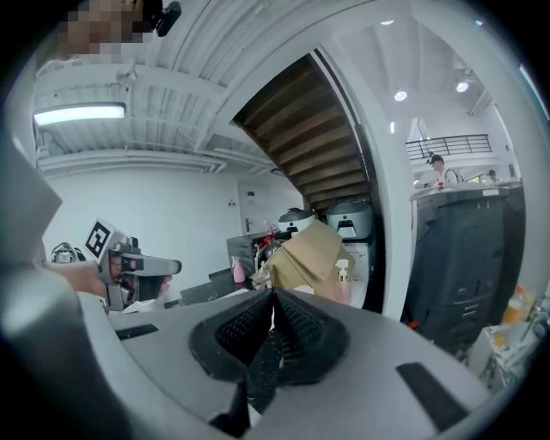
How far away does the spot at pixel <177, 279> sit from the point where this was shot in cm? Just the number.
183
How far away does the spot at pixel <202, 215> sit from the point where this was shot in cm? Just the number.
234
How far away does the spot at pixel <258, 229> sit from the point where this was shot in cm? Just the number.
334
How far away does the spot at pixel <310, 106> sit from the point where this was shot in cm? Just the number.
120
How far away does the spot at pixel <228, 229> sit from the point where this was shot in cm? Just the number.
272
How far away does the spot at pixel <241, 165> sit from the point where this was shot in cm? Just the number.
312
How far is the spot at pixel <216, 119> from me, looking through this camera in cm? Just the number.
132
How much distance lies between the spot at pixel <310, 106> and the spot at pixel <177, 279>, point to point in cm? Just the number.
325
